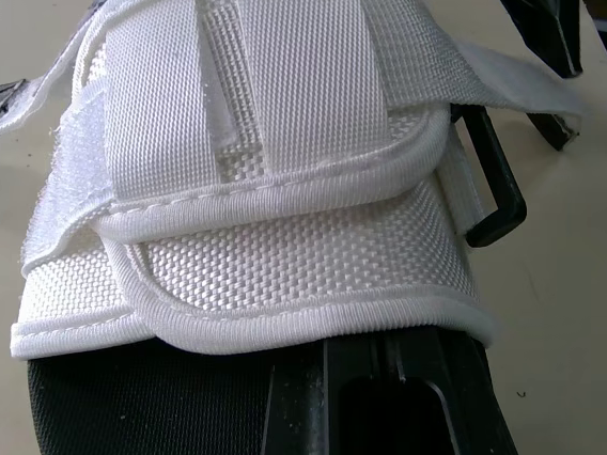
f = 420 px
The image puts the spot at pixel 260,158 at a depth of 2.6 inches.
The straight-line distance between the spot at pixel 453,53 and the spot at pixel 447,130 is 0.6 inches.
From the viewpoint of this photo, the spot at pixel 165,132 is 2.6 inches away.
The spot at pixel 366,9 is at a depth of 2.8 inches.
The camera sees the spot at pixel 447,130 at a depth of 2.8 inches.
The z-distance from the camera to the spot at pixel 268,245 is 2.6 inches.
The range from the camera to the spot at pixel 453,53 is 3.0 inches.
